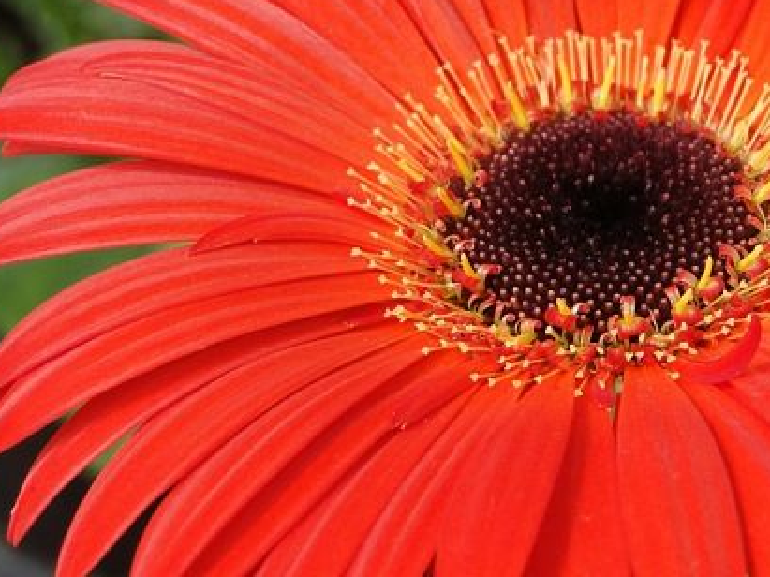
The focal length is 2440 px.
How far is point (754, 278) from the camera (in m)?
0.188
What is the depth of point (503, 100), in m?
0.205
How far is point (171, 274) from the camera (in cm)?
17.1
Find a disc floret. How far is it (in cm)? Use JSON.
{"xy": [598, 210], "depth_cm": 19.6}
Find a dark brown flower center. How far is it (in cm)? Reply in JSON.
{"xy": [600, 216], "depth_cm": 19.5}
